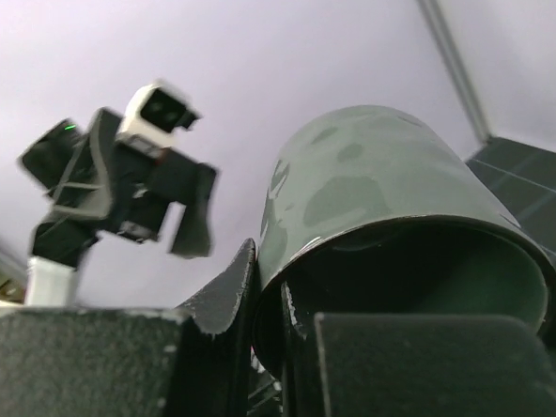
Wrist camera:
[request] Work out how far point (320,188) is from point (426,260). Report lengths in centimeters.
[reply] Estimated: 7.3 cm.
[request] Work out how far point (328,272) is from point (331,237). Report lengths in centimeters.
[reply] Estimated: 7.9 cm.
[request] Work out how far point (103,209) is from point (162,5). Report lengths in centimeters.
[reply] Estimated: 55.9 cm.
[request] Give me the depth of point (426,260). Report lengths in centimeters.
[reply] Maybe 15.4 cm.
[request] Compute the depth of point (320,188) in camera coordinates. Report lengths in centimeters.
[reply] Close to 10.7 cm.
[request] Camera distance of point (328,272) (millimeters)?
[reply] About 166 mm from the camera.
